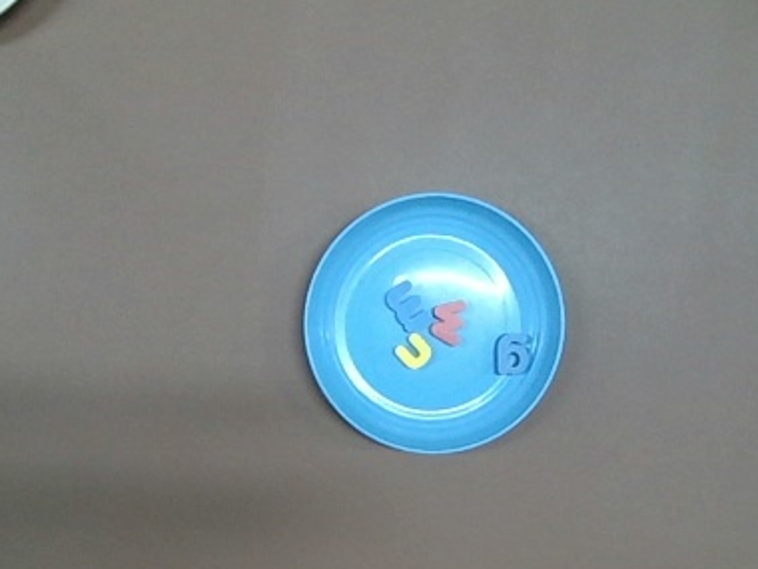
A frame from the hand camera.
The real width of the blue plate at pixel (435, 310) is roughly 19.8 centimetres.
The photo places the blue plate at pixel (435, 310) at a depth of 59.8 centimetres.
